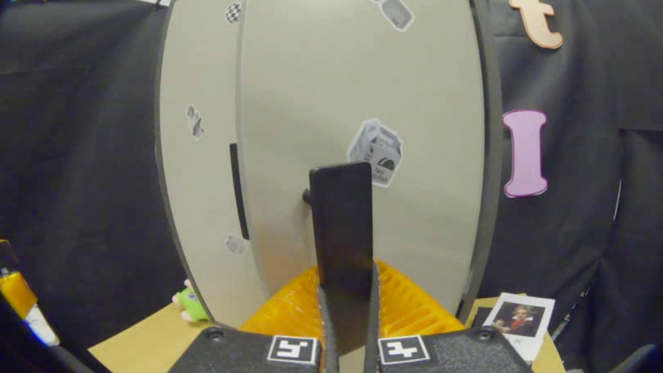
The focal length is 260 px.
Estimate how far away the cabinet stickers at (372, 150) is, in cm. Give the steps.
True size ~ 3.2 cm
Edges: (352, 140), (400, 164)
Size in pixels = sqrt((400 - 352)**2 + (164 - 140)**2) = 54 px
Depth = focal length * true size / size in pixels = 260 * 3.2 / 54 = 15.4 cm
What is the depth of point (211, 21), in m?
0.16
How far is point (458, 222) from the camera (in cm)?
14.6
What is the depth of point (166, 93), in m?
0.18
